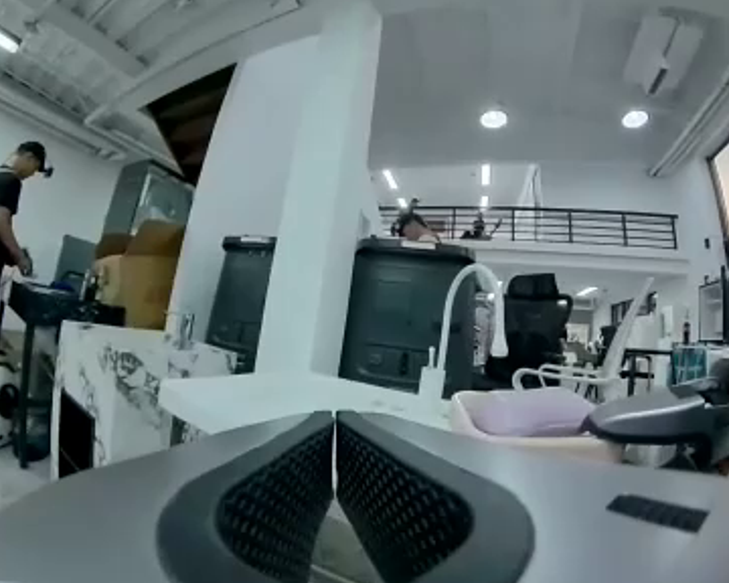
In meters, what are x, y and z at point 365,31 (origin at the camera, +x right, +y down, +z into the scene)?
(0.039, -1.273, 1.198)

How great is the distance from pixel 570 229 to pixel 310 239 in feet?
18.739

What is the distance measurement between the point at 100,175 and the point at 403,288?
452.7cm

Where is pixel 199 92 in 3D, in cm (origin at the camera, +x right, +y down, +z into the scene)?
(-148.9, -182.9, 219.8)

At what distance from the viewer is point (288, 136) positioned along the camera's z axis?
1856 millimetres

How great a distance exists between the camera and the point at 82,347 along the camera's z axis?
0.716 metres

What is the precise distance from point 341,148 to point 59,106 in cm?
404.3

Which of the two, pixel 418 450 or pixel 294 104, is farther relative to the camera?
pixel 294 104

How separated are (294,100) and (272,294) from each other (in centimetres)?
160.9

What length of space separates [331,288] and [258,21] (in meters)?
1.888

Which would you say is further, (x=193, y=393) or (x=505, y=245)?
(x=505, y=245)

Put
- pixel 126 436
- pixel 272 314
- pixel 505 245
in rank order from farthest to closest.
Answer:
pixel 505 245, pixel 272 314, pixel 126 436

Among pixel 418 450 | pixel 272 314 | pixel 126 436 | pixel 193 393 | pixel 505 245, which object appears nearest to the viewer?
pixel 418 450

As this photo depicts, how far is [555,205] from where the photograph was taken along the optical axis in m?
5.108

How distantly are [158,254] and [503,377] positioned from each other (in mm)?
2180

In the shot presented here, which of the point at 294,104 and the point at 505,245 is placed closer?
the point at 294,104

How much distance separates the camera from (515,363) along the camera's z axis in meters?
1.769

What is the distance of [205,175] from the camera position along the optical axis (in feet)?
5.434

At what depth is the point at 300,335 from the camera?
3.231 ft

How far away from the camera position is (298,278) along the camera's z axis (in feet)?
3.329

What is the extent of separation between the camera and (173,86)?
202.0 cm

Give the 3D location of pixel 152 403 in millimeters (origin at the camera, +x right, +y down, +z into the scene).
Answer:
(-589, 336, 730)

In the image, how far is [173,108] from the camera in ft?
7.695
